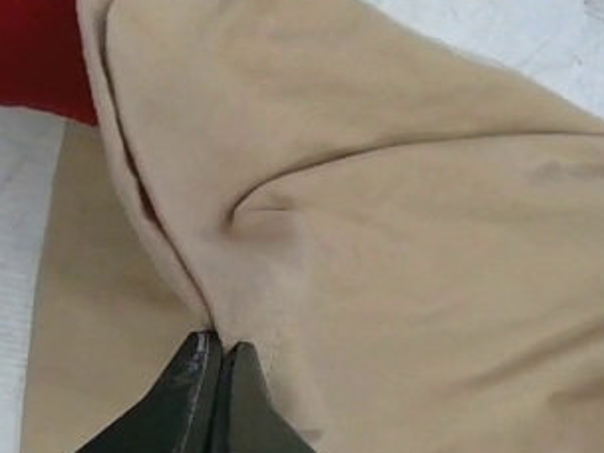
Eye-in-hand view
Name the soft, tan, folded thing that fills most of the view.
It is a piece of tan fabric, possibly a garment.
what is distance between pixel (x=489, y=144) and the spot at pixel (x=450, y=261)
Report lengths in cm.
about 5.6 cm
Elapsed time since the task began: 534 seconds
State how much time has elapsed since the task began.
534 seconds have elapsed since the task began.
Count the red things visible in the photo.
Just one.
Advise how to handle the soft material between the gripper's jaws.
Grip it firmly by the edge and lift it slowly so it doesn't slip or bunch up.
Estimate how far from the lens the spot at pixel (x=450, y=261) is. Report lengths in cm.
about 36.6 cm
